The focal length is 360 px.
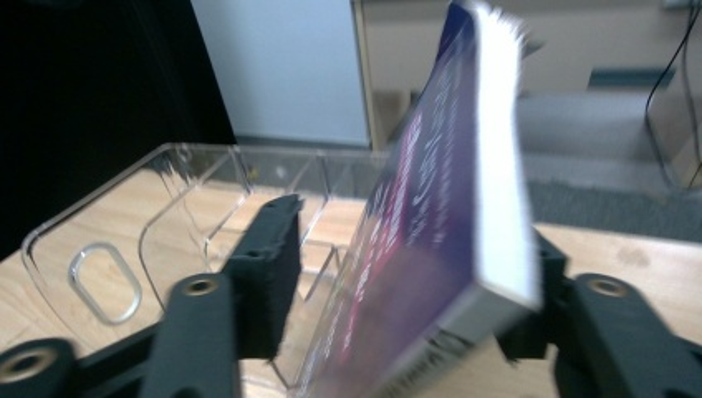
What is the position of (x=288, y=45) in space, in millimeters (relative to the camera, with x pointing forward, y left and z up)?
(1515, 259, 645)

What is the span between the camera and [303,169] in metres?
0.296

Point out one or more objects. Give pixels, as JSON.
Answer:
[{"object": "purple glossy-covered book", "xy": [431, 249]}]

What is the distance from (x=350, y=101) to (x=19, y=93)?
1.163 m

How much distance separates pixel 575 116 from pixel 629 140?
27.3cm

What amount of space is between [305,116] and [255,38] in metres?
0.393

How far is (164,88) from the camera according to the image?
58.15 inches

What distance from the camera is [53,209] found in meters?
1.352

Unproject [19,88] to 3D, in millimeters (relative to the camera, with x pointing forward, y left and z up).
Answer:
(1176, 1089, 361)

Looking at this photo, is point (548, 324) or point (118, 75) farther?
point (118, 75)

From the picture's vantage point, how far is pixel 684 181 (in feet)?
4.009

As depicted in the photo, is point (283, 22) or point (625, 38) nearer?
point (625, 38)

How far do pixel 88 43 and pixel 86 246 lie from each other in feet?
4.641

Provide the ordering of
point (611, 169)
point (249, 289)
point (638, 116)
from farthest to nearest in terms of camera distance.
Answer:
point (638, 116) > point (611, 169) > point (249, 289)

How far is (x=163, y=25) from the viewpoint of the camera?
1.396 meters

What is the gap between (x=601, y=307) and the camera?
0.067 meters

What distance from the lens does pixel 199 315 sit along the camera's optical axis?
0.207 ft

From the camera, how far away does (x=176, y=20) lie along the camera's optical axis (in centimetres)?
140.9
